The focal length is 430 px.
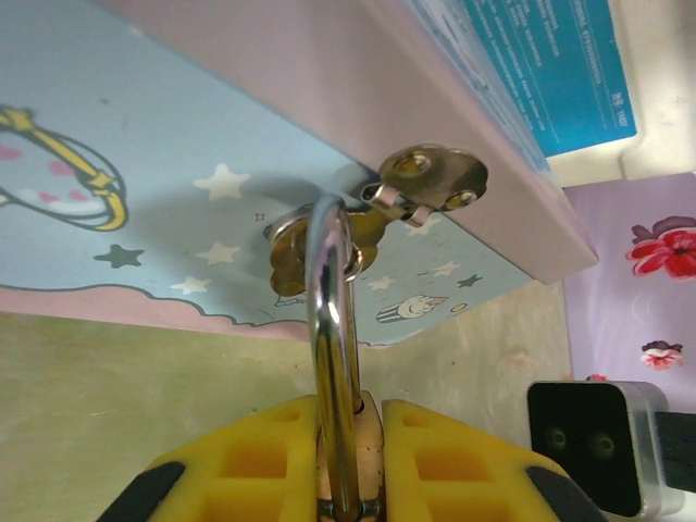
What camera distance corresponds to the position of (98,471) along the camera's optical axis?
11.2 centimetres

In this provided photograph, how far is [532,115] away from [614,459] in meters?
0.254

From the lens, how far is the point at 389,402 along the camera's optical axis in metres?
0.087

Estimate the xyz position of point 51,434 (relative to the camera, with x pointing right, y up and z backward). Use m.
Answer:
(-0.074, -0.043, -0.106)

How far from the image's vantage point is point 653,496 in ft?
0.429

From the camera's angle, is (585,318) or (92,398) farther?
(585,318)

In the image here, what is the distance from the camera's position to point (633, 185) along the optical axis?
609mm

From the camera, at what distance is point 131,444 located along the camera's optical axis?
0.120 metres

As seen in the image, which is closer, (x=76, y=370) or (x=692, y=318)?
(x=76, y=370)

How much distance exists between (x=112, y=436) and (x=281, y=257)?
0.294ft

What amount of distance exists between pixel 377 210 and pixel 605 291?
65.4cm

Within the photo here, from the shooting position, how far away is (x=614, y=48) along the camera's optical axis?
261 mm

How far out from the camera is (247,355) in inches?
6.12

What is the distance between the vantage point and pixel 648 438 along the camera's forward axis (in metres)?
0.135

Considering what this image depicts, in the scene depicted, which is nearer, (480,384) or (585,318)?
(480,384)

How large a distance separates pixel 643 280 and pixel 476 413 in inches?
16.71

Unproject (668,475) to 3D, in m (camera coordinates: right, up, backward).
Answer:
(0.099, -0.066, -0.131)

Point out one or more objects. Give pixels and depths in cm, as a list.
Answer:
- small brass-gold padlock [365, 430]: 7.6 cm
